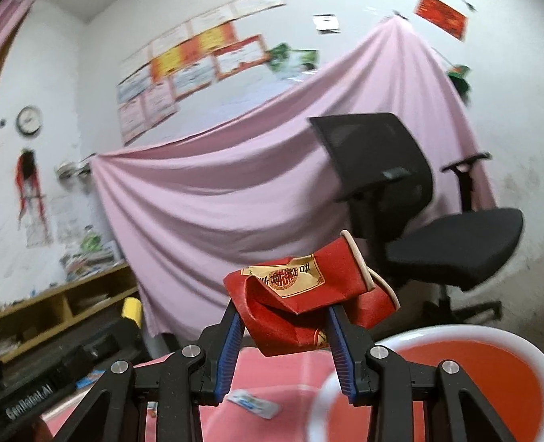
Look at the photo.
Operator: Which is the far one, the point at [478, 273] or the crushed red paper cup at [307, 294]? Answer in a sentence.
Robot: In terms of distance to the camera, between the point at [478, 273] and the crushed red paper cup at [307, 294] the larger belongs to the point at [478, 273].
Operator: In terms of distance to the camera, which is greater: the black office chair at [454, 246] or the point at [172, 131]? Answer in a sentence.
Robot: Of the black office chair at [454, 246] and the point at [172, 131], the more remote from the camera is the point at [172, 131].
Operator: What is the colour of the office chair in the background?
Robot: The office chair is black.
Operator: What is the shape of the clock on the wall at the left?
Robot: The clock is round.
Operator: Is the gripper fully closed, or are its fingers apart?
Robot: The gripper is partly open, with its fingers apart around a crumpled object.
